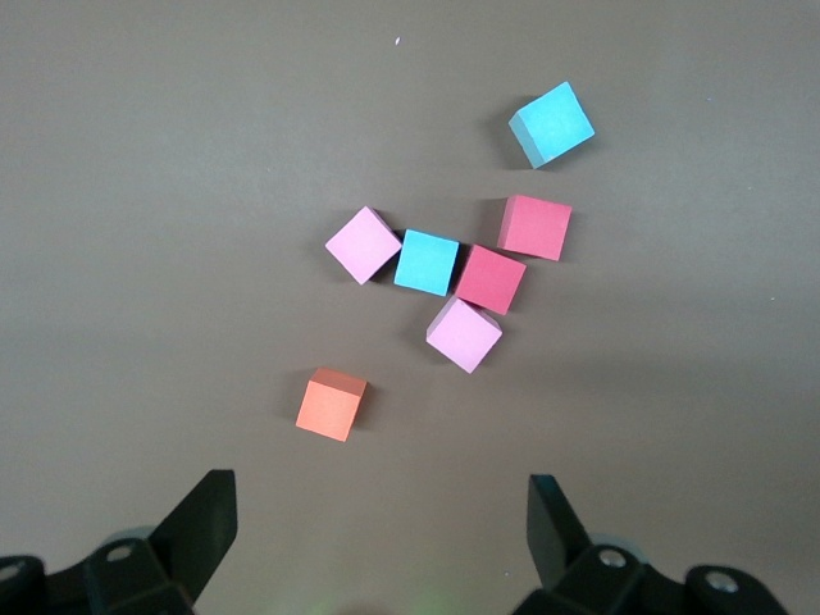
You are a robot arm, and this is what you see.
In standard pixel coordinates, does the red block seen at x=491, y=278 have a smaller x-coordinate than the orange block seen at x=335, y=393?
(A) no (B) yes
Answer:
A
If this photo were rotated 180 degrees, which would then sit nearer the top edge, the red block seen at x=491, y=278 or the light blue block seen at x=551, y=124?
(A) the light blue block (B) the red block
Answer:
B
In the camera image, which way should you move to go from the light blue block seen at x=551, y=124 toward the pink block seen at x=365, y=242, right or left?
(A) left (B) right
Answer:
A
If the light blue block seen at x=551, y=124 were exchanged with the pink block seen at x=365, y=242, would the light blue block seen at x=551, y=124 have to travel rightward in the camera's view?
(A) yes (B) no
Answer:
B
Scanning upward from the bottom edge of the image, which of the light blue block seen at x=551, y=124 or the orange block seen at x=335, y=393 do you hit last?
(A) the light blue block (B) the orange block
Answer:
A
